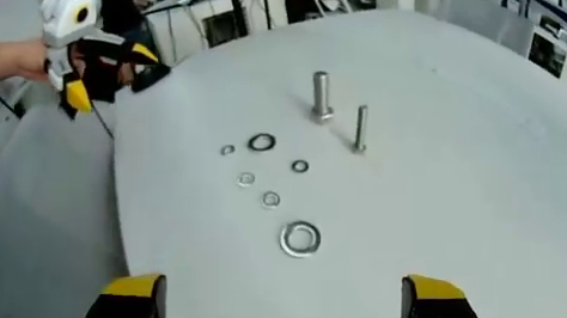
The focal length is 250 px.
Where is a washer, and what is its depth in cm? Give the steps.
Location: (296, 226)
Opposite edges: (280, 239), (321, 239)
Size in the image = 321 - 280 = 41 px
Actual size ≈ 3.5 cm
Depth = focal length * actual size / size in the image = 250 * 3.5 / 41 = 21.3 cm
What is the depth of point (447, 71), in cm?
39.7
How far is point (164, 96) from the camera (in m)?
0.459
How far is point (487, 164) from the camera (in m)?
0.226
